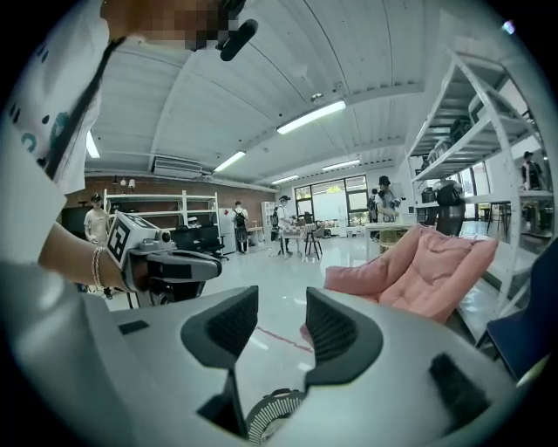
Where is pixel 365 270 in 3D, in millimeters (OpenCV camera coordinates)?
(525, 305, 740)

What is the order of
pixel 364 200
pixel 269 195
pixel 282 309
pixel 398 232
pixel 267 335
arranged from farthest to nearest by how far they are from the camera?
pixel 269 195 → pixel 364 200 → pixel 398 232 → pixel 282 309 → pixel 267 335

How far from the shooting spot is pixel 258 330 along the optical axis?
38.49 inches

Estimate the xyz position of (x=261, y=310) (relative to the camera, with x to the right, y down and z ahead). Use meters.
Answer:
(-0.252, 0.982, 1.307)

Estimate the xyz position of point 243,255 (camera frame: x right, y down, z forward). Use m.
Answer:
(-1.262, 1.038, 4.000)

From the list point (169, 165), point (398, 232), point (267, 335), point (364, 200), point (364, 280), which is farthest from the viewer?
point (364, 200)

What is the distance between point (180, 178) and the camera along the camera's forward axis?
3376 mm

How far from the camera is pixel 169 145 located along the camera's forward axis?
7.107 feet

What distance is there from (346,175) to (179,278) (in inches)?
212.85

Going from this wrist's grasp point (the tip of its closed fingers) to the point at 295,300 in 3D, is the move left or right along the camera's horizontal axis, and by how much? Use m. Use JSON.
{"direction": "right", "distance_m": 0.144}

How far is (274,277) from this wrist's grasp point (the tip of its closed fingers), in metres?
2.33

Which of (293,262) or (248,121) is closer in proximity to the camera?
(248,121)

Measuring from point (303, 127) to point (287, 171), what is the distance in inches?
81.42

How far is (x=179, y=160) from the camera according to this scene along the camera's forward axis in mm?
2755

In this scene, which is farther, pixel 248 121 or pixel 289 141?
pixel 289 141

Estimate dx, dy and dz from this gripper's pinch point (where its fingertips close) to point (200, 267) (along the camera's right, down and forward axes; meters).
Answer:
(-0.103, 0.006, 0.046)

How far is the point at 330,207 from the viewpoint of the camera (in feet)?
16.49

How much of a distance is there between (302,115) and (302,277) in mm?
2612

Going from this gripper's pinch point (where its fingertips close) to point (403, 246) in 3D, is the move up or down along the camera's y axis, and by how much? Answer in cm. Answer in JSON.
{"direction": "down", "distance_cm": 9.2}

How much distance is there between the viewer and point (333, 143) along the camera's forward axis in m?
3.15

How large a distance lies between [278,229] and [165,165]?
11.159ft

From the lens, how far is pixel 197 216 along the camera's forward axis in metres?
3.69

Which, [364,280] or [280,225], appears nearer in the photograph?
[364,280]

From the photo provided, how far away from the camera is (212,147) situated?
2792 millimetres

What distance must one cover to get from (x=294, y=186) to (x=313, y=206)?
1141mm

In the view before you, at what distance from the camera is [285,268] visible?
103.09 inches

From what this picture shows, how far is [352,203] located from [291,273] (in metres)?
3.85
